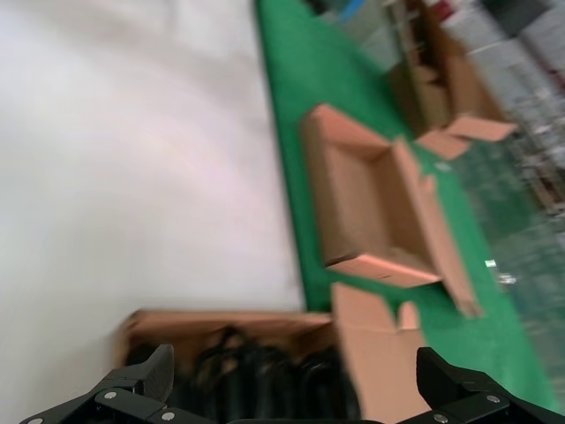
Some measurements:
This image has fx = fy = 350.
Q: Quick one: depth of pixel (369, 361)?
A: 34.2cm
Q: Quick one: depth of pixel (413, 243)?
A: 51.9cm
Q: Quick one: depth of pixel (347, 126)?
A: 55.0cm
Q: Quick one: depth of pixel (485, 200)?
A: 345.5cm
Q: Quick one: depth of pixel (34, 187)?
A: 26.3cm
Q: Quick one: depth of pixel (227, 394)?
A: 23.8cm
